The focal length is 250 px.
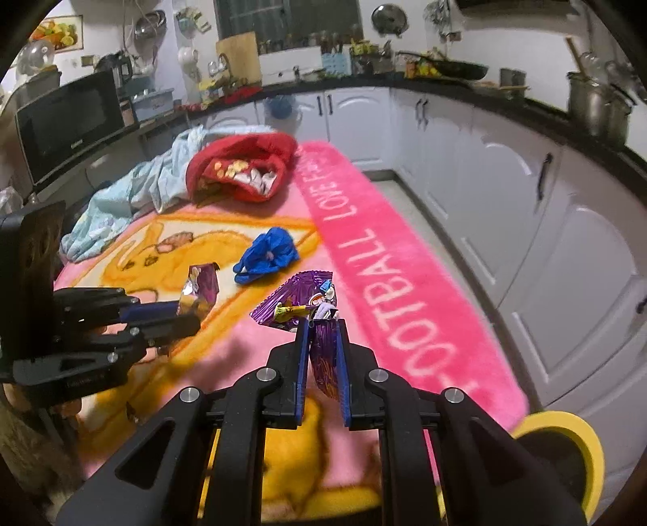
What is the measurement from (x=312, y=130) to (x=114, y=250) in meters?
1.317

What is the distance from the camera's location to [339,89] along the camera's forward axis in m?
1.211

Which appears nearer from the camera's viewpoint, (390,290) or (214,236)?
(390,290)

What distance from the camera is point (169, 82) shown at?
1.143m

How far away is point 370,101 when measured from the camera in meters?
1.262

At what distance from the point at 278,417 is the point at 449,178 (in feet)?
3.587

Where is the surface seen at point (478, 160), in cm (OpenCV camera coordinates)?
(53.8, -35.9, 66.7)

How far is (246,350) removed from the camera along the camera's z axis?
8.60 inches

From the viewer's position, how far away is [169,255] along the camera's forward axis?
345mm

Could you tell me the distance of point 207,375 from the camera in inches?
7.87

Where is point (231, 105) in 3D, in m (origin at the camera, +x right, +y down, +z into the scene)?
(-0.540, -0.964, 1.204)

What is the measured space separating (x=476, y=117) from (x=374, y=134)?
2.948 ft

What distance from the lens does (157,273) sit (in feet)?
1.044

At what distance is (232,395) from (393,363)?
0.161m

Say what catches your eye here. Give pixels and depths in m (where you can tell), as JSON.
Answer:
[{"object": "red garment", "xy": [243, 170], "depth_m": 0.367}, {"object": "microwave", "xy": [69, 121]}, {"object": "pale blue cloth", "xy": [121, 202], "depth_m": 0.443}, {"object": "crumpled purple wrapper", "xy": [301, 302], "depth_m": 0.139}]

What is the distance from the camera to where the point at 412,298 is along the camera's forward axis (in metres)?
0.243

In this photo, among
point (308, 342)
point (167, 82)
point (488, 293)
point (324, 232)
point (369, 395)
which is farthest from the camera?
point (167, 82)

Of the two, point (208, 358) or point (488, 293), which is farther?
point (488, 293)
